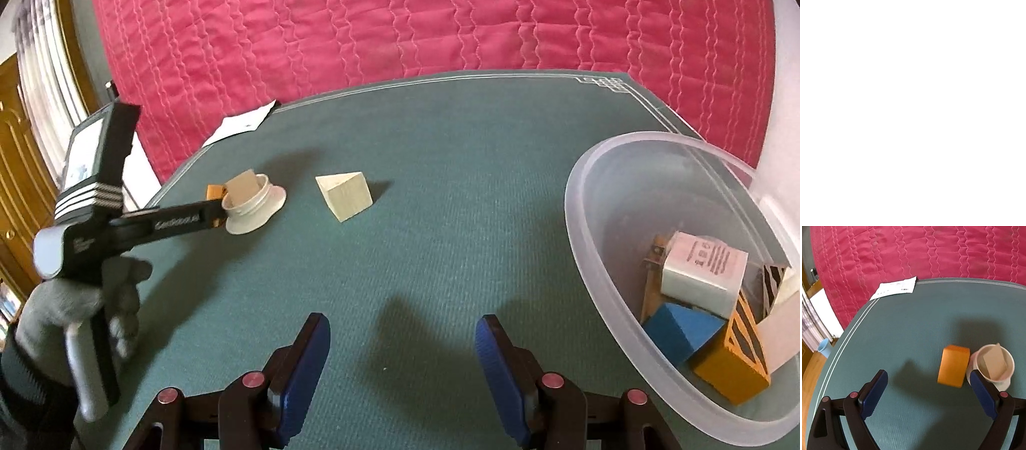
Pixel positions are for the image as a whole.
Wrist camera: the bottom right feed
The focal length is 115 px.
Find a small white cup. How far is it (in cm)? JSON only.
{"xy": [1003, 385], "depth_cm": 10.0}
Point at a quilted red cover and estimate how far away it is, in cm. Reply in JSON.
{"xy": [938, 241], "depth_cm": 26.7}
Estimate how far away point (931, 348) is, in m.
0.17
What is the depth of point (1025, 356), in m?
0.13
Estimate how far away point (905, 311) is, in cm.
24.1
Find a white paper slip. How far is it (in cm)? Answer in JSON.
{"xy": [895, 289], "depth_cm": 32.4}
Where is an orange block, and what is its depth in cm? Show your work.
Pixel: (954, 366)
Edges: (940, 362), (966, 368)
Apparent size = √((966 - 940)² + (368 - 362)²) = 27 px
Physical size ≈ 3.0 cm
Depth = focal length · physical size / apparent size = 115 · 3.0 / 27 = 12.8 cm
